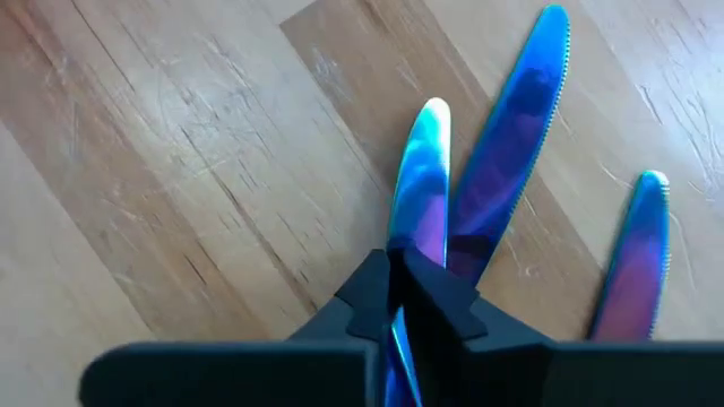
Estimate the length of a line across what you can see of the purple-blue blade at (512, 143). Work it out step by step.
Physical size ≈ 1.7 cm
Edge pixels: (483, 130), (537, 154)
Size in the image = √((537 − 483)² + (154 − 130)²) = 59 px
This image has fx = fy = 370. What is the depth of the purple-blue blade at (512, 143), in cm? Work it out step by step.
Distance from the camera = focal length × physical size / size in the image = 370 × 1.7 / 59 = 10.7 cm
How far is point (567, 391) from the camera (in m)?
0.04
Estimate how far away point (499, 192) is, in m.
0.11
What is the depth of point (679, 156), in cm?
11.1
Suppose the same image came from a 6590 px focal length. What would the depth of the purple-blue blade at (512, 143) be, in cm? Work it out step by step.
Distance from the camera = focal length × physical size / size in the image = 6590 × 1.7 / 59 = 189.9 cm
